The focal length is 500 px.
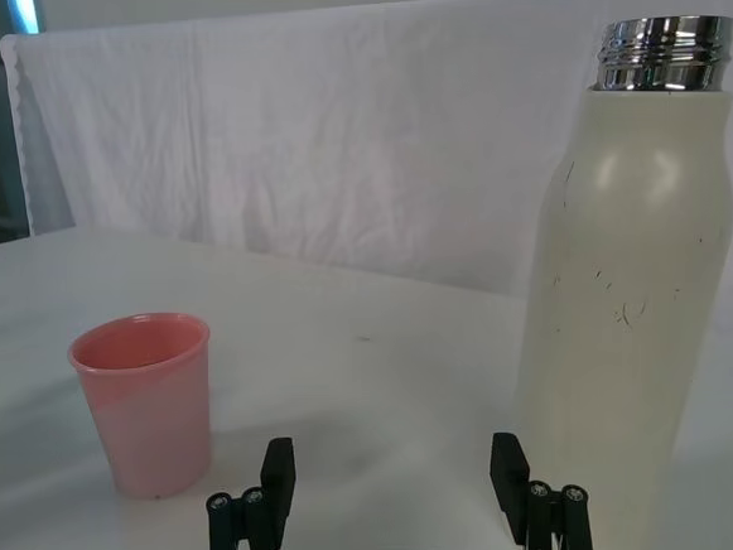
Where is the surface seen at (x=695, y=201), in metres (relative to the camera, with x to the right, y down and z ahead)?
(0.101, -0.023, 0.151)

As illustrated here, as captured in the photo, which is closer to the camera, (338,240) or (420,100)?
(420,100)

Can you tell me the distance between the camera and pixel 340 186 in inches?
26.37

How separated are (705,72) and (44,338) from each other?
50.6 centimetres

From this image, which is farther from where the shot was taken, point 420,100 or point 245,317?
point 420,100

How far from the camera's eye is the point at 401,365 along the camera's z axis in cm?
39.9

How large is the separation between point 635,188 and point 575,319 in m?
0.051

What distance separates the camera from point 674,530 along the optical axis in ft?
0.789

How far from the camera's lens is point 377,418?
33.3cm

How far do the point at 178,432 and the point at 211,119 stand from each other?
590 millimetres

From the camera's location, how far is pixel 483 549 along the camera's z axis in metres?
0.232

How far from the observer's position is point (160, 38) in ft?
2.438

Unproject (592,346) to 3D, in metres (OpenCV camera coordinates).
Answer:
(0.083, 0.026, 0.179)

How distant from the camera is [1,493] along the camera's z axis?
0.269 metres

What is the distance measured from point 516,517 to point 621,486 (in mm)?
71

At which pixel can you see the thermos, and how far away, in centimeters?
[628, 270], 16.4 centimeters

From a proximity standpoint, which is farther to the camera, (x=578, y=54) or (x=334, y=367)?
(x=578, y=54)

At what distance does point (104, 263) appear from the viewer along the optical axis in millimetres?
654
